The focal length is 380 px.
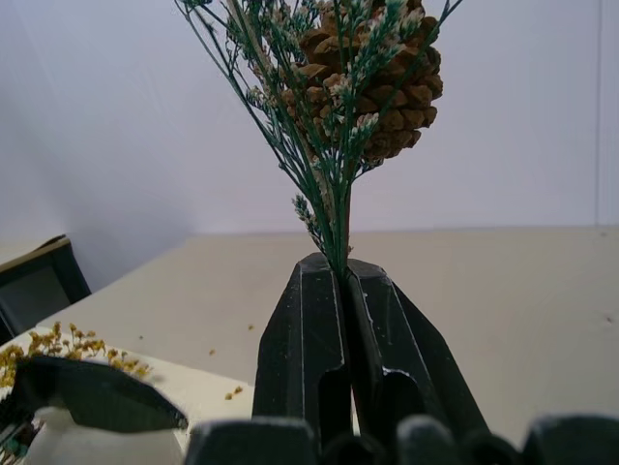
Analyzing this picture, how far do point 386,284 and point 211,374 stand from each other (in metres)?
0.384

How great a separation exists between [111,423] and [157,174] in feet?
2.676

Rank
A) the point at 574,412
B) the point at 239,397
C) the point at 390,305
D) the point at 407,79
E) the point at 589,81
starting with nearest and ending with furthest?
the point at 390,305 < the point at 407,79 < the point at 574,412 < the point at 239,397 < the point at 589,81

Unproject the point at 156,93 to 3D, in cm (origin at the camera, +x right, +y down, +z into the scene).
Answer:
(-31.7, -29.3, 80.6)

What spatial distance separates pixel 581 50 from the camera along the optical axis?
44.1 centimetres

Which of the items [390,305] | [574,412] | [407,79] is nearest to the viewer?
[390,305]

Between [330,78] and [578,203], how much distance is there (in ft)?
1.824

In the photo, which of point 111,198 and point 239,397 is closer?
point 239,397

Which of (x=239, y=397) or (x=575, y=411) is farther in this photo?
(x=239, y=397)

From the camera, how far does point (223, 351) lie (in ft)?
1.474

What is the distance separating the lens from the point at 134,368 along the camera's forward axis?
453mm

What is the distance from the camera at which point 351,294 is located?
7.8 cm

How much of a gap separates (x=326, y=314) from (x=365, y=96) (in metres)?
0.054

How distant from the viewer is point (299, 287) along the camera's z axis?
7.9 centimetres

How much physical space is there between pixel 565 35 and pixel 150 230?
0.913 meters

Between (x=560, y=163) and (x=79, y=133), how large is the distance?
101.1 cm

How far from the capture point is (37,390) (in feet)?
0.515

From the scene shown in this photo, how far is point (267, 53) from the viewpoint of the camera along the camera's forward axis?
9.5cm

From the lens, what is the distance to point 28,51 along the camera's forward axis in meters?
0.904

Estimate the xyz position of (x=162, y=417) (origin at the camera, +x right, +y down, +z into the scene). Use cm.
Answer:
(-5.8, 7.4, 15.2)

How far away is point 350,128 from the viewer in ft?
0.291

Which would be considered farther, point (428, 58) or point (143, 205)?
point (143, 205)

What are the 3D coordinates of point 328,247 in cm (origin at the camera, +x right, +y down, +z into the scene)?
(0.5, 0.4, 8.9)
